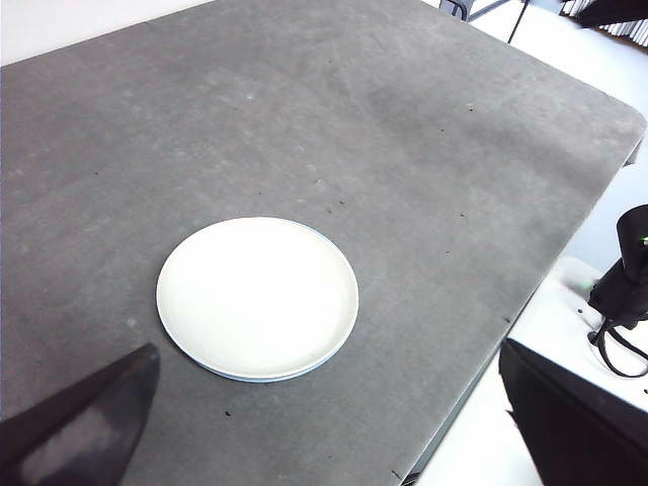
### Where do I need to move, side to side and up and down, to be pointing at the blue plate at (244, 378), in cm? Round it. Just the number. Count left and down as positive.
[8, 20]

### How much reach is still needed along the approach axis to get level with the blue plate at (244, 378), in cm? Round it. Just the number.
26

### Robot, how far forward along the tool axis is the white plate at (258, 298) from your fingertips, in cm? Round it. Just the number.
34

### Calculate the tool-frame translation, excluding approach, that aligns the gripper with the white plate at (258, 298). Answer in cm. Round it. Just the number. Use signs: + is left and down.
[8, 16]

